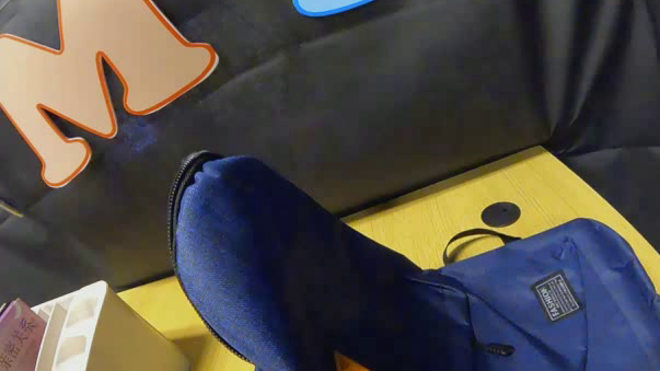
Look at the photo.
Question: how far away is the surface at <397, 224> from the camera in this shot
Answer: The depth is 499 mm.

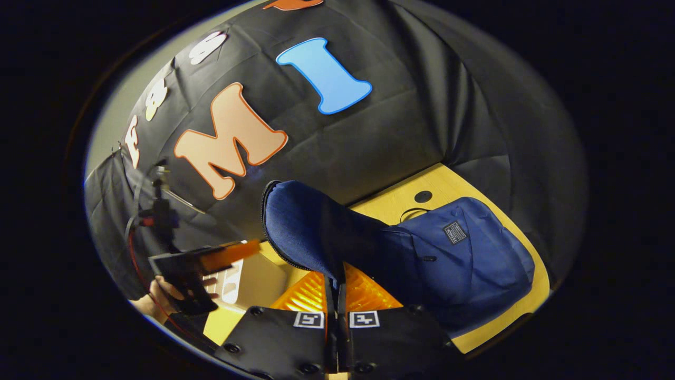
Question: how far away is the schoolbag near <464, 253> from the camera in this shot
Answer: The depth is 209 mm.

